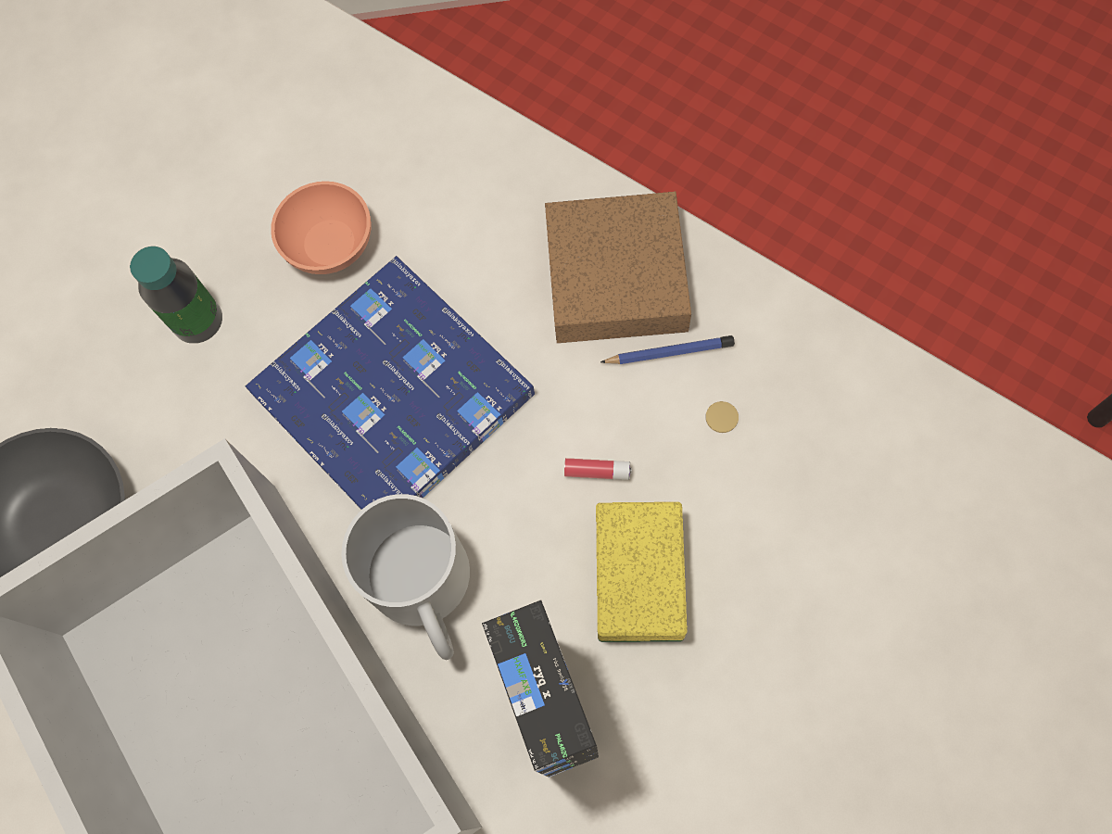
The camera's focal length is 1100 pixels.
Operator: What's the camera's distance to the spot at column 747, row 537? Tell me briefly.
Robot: Around 83.1 centimeters.
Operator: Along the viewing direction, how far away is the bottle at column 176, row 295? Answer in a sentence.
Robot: I'd say 83.4 centimeters.
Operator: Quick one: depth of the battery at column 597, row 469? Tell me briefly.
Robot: Around 83.9 centimeters.
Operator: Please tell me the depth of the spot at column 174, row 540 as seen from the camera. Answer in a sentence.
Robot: The spot at column 174, row 540 sits about 80.5 centimeters away.
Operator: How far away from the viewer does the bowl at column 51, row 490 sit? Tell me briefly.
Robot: Close to 86.2 centimeters.
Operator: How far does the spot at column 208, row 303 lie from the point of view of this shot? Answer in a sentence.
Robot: That's 87.8 centimeters.
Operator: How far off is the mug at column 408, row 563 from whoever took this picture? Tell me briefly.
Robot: Roughly 83.1 centimeters from the viewpoint.
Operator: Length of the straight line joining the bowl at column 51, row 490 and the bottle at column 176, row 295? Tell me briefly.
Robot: Somewhere around 18.6 centimeters.
